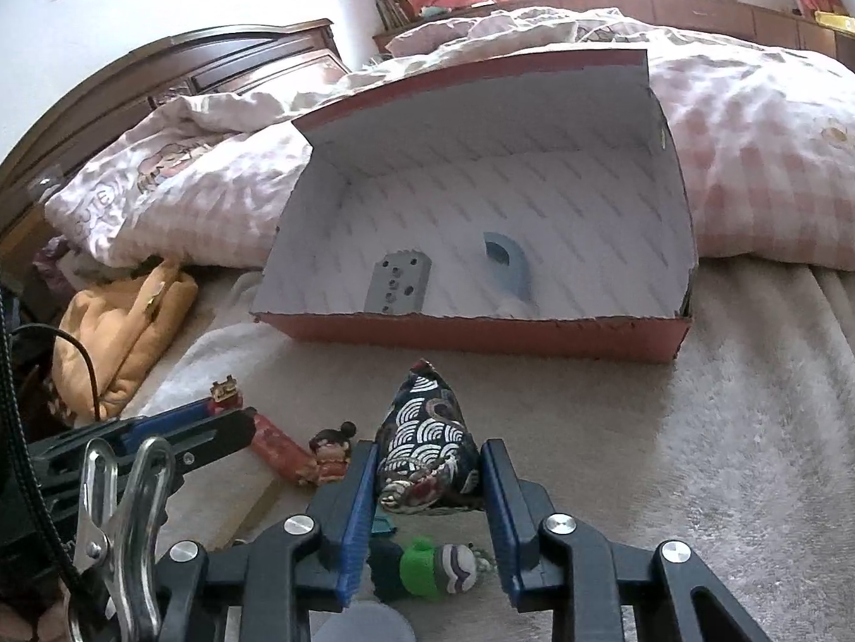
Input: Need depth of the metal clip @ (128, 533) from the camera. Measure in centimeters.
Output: 5.9 centimeters
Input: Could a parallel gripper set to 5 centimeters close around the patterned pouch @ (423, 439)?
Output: Yes
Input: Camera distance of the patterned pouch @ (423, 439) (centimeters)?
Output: 11.1 centimeters
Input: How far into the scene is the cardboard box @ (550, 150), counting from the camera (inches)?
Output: 10.3 inches
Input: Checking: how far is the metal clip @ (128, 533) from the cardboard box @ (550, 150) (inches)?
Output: 12.7 inches
